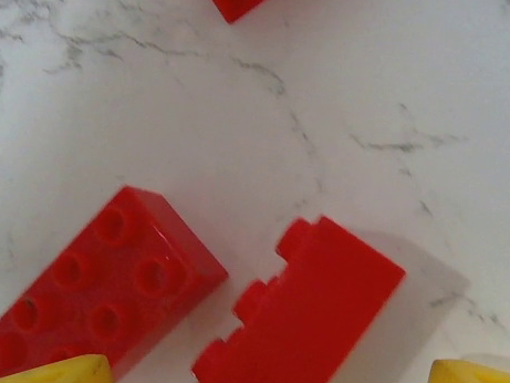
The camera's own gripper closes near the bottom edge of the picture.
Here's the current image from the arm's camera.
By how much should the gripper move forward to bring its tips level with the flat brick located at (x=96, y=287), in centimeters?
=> Roughly 1.8 cm ahead of the tips.
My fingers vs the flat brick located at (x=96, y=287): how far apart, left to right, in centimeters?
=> Probably 4.2 cm left.
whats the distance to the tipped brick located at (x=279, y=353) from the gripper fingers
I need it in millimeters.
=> Around 15 mm, I'd say.
